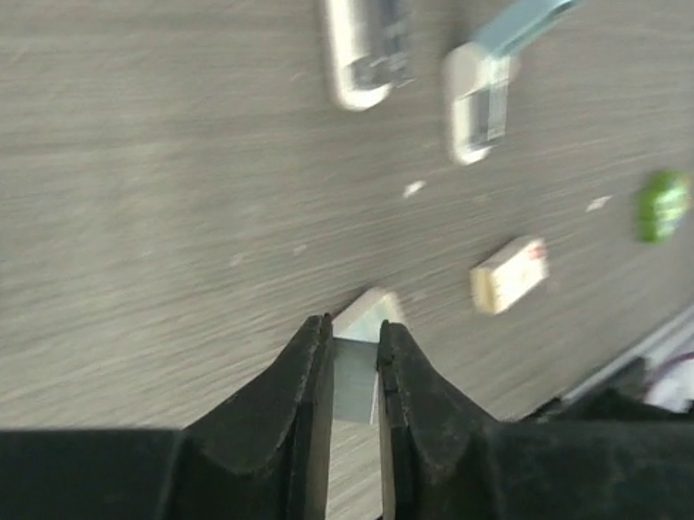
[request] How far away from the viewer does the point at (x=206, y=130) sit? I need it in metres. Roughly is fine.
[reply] 0.24
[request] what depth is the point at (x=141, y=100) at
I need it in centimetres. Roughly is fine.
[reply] 23
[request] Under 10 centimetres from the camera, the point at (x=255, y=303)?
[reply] no
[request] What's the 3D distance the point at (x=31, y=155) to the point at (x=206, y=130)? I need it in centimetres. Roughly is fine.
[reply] 7
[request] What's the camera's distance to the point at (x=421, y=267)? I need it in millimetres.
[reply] 351
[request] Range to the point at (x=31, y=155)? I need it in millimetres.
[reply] 203
